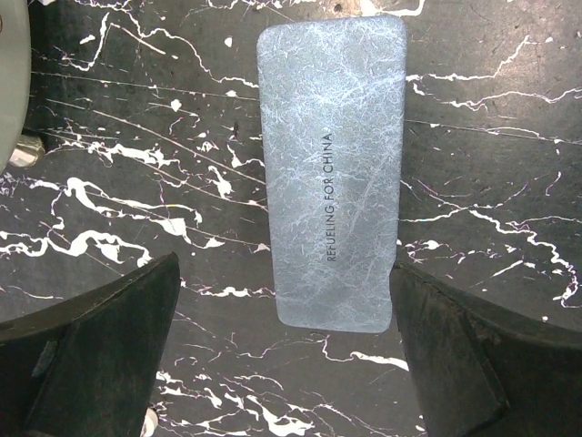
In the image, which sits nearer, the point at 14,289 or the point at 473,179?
the point at 473,179

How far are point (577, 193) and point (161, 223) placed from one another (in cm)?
24.6

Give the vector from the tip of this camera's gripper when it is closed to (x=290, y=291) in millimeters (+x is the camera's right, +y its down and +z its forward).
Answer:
(5, 21, 53)

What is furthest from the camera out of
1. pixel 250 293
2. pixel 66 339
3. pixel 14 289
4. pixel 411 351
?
pixel 14 289

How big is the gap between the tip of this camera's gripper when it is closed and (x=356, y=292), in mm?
63

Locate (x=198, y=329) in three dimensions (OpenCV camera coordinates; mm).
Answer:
(-66, 83, 274)

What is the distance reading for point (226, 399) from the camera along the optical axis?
296mm

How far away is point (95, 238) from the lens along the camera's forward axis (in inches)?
10.40

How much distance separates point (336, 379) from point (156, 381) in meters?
0.16

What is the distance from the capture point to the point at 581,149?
0.575ft

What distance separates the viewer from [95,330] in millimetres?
86

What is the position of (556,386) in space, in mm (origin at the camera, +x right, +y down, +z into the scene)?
(44, 27, 57)

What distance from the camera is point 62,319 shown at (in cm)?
8.2

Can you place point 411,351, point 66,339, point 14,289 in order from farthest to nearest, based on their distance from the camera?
point 14,289, point 411,351, point 66,339

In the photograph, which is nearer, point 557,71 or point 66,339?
point 66,339

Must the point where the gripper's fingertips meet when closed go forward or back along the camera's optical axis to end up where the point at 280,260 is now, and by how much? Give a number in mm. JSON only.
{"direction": "forward", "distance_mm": 47}

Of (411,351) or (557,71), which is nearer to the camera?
(411,351)

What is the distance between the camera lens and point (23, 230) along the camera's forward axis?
0.28 meters

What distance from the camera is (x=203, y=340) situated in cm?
27.7

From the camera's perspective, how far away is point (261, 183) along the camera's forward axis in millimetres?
219

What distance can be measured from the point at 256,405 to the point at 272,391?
2.3cm

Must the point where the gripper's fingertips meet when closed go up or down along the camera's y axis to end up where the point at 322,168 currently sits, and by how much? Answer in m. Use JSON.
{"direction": "up", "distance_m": 0.044}

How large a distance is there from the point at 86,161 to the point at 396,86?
0.20 m

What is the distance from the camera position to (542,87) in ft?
0.56

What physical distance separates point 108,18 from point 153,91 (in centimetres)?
4.6

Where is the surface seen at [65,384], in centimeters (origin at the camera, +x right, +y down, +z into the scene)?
(-4.7, 3.5, 7.5)

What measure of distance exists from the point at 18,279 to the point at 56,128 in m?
0.15
